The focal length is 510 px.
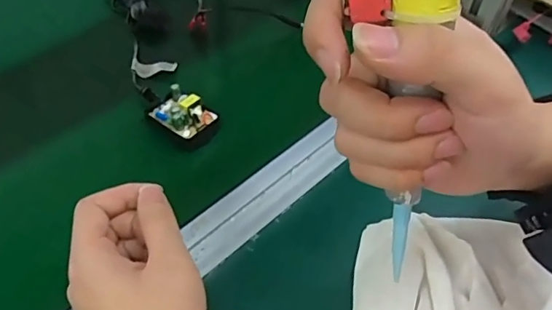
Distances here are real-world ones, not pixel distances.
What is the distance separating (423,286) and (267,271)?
0.11 m

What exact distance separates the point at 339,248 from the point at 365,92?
220 millimetres

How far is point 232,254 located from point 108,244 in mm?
98

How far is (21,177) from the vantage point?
44.9 centimetres

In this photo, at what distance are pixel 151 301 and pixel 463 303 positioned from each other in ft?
0.64

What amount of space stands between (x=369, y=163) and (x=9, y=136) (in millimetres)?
355

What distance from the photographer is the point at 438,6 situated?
0.19 metres

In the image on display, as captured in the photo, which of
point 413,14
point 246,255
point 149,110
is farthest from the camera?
point 149,110

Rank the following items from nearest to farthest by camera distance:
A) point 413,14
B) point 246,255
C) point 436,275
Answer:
point 413,14 < point 436,275 < point 246,255

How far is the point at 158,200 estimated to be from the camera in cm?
32.0

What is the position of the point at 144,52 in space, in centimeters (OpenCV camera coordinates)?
(-13.5, -10.5, 52.3)

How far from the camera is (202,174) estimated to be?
464 millimetres

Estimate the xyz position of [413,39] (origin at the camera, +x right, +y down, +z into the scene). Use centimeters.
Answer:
(5.0, -4.2, 18.5)

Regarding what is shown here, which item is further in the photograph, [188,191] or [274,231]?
[188,191]

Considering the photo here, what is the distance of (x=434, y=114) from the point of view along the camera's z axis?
204mm

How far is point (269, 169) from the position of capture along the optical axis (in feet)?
1.38

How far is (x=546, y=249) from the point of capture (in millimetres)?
259

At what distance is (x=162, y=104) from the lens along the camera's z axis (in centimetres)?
44.7

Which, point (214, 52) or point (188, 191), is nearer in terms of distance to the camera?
point (188, 191)

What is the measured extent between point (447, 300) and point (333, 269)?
0.334 feet

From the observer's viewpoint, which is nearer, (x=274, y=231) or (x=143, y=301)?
(x=143, y=301)

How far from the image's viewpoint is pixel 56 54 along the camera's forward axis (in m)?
0.48

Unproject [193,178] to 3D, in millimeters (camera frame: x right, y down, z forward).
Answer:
(-75, 22, 464)
